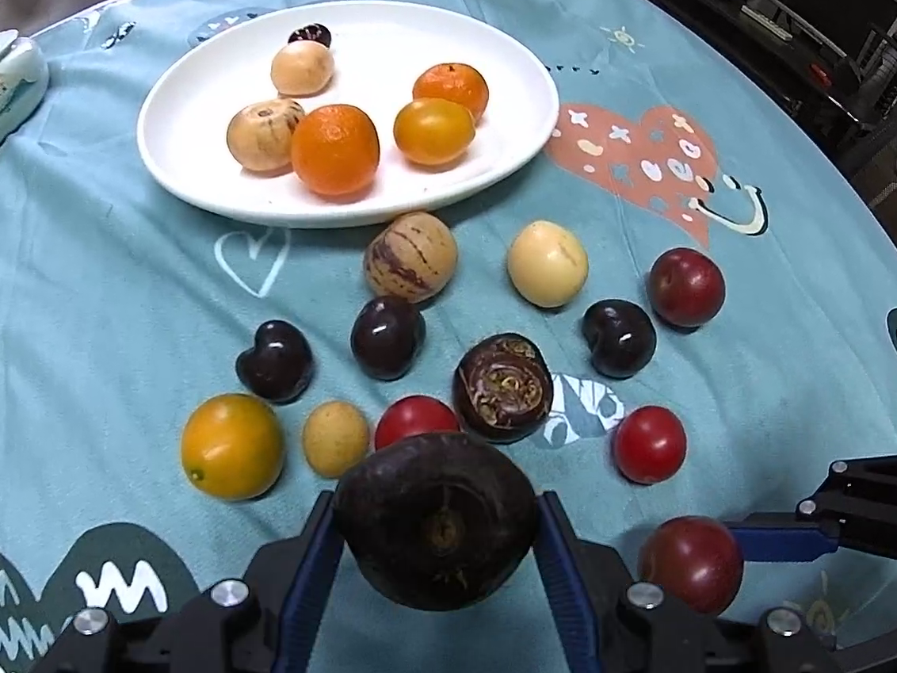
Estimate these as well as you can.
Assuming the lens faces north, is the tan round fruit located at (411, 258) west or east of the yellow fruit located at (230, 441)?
east
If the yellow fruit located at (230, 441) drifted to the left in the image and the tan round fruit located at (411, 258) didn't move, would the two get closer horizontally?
no
